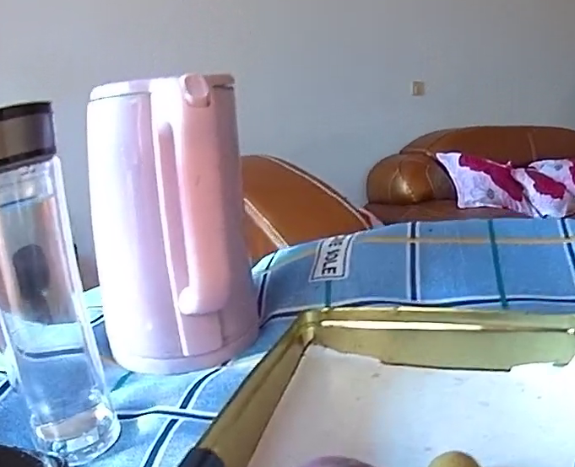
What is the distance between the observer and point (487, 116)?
3183 millimetres

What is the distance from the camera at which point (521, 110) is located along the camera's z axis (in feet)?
10.803

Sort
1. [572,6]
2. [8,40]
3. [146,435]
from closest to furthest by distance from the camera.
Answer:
1. [146,435]
2. [8,40]
3. [572,6]

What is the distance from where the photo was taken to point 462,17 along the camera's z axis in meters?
2.986

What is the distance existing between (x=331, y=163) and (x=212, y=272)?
251.4 cm

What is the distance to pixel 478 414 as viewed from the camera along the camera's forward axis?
0.274m

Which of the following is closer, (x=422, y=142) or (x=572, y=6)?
(x=422, y=142)

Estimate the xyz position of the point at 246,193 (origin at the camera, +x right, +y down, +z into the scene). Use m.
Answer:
(-0.112, -0.110, 1.410)

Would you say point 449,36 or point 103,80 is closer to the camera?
point 103,80

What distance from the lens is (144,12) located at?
225.5 cm

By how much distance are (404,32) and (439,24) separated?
278mm

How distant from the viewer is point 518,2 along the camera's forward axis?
3.143 m

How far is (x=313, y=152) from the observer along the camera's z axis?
2.747m

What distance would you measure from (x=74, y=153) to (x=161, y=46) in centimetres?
63.1

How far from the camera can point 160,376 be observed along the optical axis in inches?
15.15

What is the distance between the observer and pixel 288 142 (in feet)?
8.782

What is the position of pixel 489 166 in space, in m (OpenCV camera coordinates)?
(1.022, -0.370, 2.511)

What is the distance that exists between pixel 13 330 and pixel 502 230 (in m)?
0.431

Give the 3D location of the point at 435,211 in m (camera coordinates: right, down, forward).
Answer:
(0.709, -0.117, 2.432)

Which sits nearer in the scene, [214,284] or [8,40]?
[214,284]

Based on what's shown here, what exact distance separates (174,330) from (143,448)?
112 mm

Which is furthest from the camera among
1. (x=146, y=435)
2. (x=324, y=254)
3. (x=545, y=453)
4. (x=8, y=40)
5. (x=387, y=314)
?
(x=8, y=40)

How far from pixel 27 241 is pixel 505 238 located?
0.410 meters
